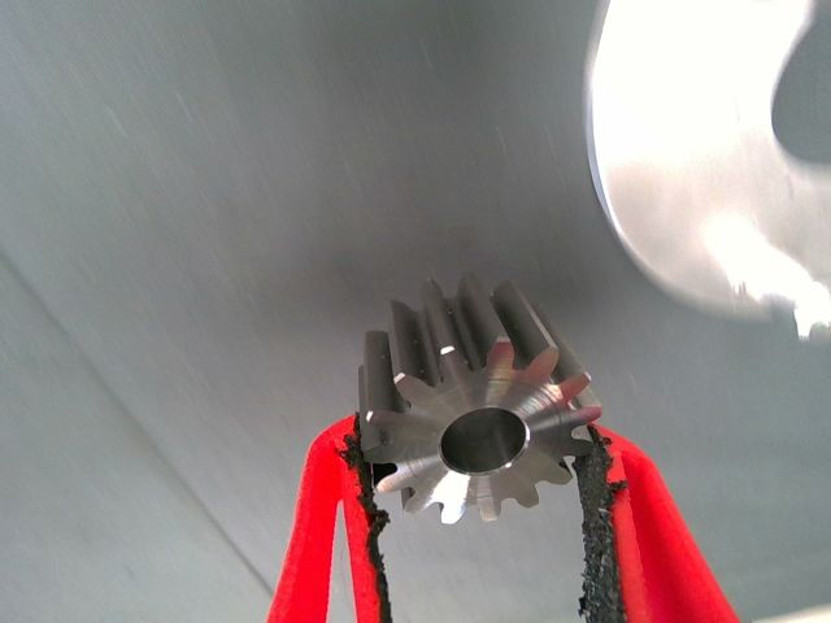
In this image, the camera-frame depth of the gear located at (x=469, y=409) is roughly 8.3 cm.
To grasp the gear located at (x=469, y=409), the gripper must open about 3.8 cm.
